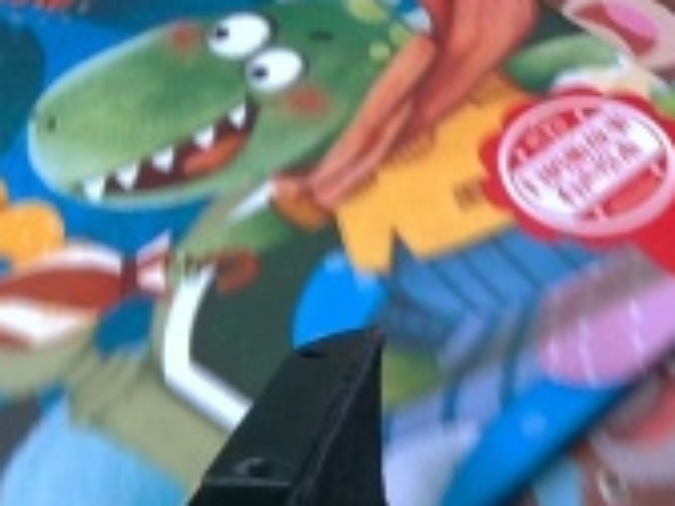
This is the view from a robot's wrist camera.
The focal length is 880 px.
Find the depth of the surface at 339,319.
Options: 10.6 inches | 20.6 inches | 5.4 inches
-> 5.4 inches
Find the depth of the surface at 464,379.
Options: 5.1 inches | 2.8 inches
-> 5.1 inches
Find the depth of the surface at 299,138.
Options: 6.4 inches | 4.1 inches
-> 6.4 inches
